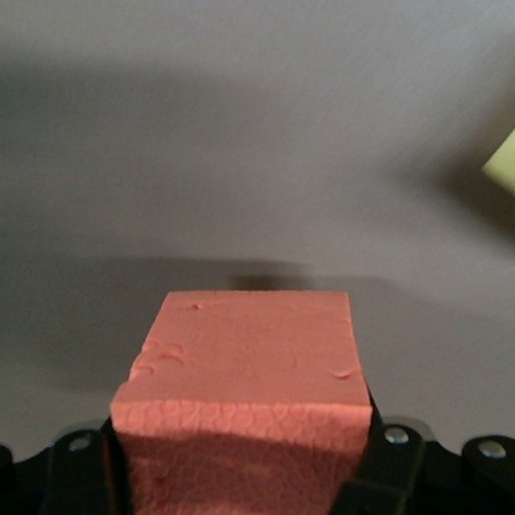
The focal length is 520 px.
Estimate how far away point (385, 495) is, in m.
0.087
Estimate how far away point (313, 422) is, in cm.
11.4
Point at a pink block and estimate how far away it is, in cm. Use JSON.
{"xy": [244, 411], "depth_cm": 11.5}
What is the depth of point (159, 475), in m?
0.118
